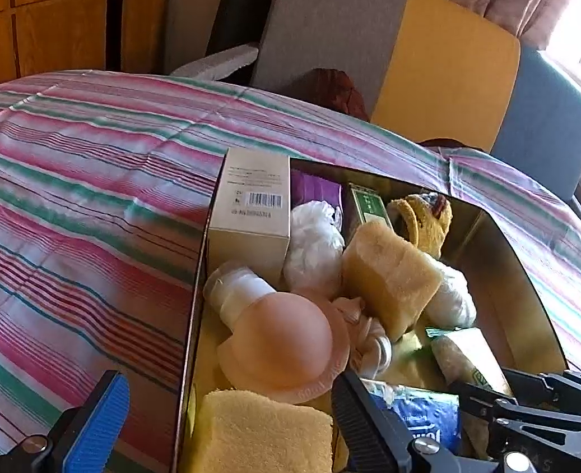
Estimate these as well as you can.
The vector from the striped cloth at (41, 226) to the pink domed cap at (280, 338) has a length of 22.7 cm.
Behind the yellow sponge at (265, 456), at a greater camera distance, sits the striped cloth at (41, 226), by 11.5 cm.
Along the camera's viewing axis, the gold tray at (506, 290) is 28.9 cm out.
